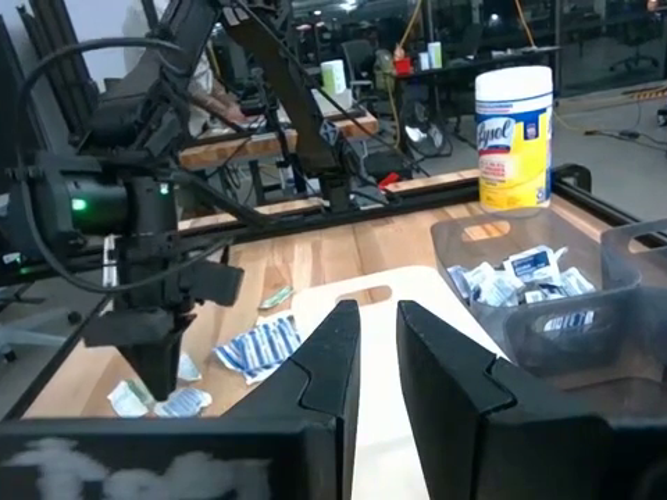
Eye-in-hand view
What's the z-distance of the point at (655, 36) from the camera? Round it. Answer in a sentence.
Looking through the camera, the point at (655, 36) is about 469 cm away.
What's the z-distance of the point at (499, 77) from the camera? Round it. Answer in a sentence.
Looking through the camera, the point at (499, 77) is about 64 cm away.
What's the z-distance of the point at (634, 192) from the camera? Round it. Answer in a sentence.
Looking through the camera, the point at (634, 192) is about 285 cm away.
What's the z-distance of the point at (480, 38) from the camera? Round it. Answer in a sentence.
Looking through the camera, the point at (480, 38) is about 428 cm away.
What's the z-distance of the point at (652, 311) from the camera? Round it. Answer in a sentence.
Looking through the camera, the point at (652, 311) is about 34 cm away.
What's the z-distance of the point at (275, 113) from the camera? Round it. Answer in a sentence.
Looking through the camera, the point at (275, 113) is about 190 cm away.
